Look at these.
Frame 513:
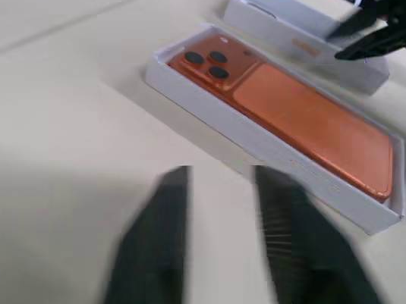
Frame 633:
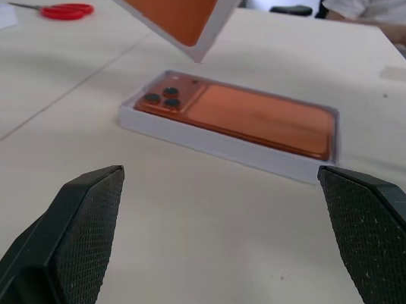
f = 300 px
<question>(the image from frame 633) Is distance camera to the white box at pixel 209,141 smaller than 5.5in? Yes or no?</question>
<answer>No.</answer>
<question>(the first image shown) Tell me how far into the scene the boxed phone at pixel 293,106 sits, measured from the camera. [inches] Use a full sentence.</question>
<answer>The image puts the boxed phone at pixel 293,106 at a depth of 8.1in.</answer>
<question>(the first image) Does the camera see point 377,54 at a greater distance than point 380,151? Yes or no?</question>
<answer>Yes.</answer>
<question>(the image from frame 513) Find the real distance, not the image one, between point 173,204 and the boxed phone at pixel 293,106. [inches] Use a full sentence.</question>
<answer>The vector from point 173,204 to the boxed phone at pixel 293,106 has a length of 6.0in.</answer>
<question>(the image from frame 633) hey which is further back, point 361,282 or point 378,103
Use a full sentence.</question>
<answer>Of point 361,282 and point 378,103, the camera is farther from point 378,103.</answer>
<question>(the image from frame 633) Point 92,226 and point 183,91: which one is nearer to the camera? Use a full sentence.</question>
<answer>Of point 92,226 and point 183,91, the one in front from the camera's view is point 92,226.</answer>
